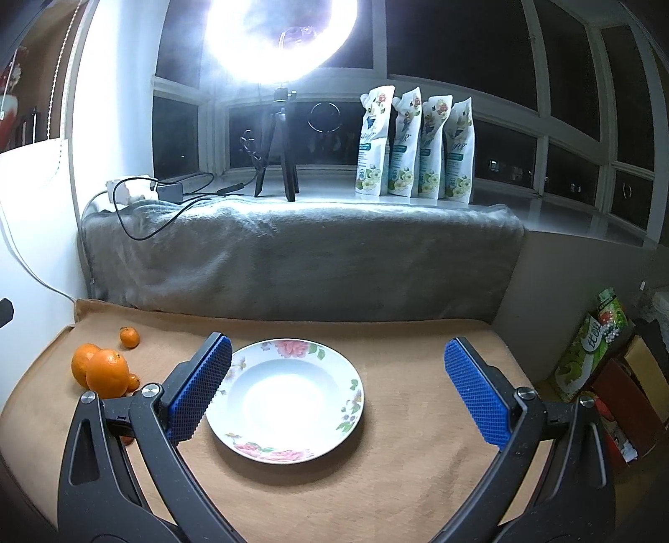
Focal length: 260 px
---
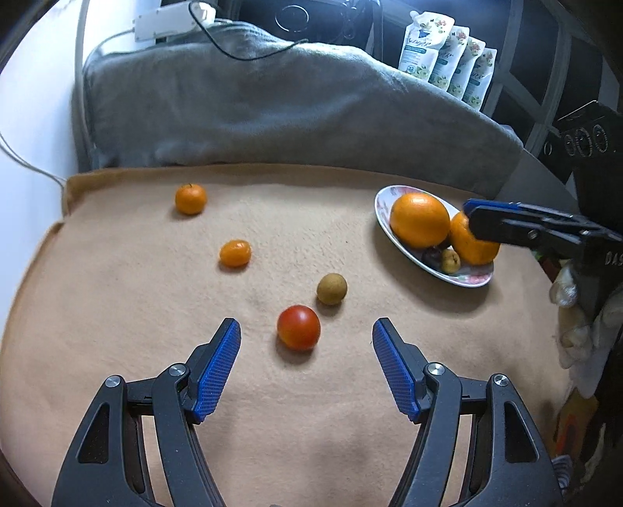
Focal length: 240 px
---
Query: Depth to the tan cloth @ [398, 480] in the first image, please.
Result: 176 mm
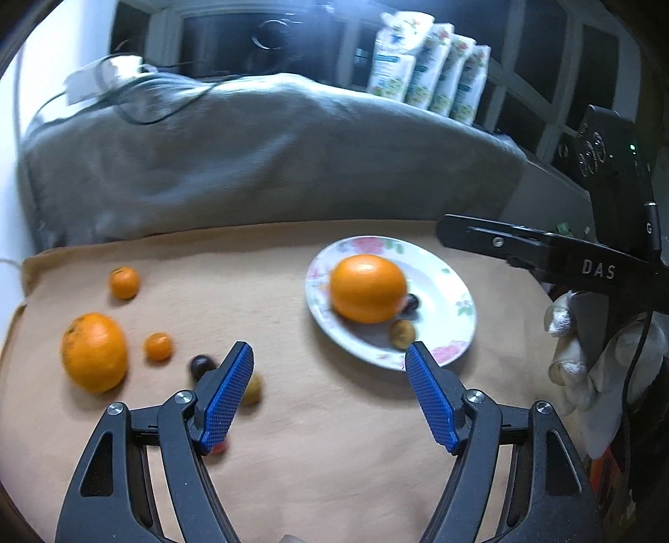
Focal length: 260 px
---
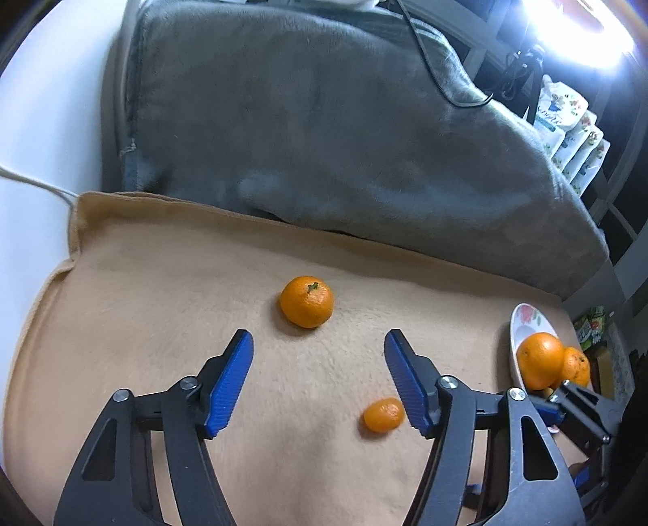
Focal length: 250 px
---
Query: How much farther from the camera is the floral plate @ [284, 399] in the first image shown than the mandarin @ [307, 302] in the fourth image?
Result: 111 mm
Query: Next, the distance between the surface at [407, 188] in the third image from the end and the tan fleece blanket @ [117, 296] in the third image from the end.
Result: 374 mm
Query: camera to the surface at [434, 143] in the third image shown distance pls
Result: 301 mm
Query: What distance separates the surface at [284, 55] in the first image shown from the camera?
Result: 324 mm
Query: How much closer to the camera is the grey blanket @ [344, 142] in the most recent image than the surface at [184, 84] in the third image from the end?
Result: 44 mm
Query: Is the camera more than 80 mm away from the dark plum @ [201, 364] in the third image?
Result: yes
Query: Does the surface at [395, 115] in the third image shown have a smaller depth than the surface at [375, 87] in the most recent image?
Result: no
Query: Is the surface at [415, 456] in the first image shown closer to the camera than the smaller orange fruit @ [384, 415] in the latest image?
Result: no
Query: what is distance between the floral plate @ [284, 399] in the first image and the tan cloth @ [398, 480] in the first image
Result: 160 mm
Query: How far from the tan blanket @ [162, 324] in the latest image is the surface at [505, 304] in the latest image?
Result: 381 mm
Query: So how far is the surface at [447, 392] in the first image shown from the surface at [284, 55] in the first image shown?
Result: 565 mm
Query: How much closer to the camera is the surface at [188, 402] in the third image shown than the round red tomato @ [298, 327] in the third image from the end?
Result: 87 mm
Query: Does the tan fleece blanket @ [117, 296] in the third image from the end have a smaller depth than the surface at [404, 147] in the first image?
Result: yes
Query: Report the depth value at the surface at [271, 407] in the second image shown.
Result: 133 mm
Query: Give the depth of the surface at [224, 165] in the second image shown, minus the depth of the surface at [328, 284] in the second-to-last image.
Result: 62 mm
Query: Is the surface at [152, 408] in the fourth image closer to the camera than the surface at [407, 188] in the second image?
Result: yes
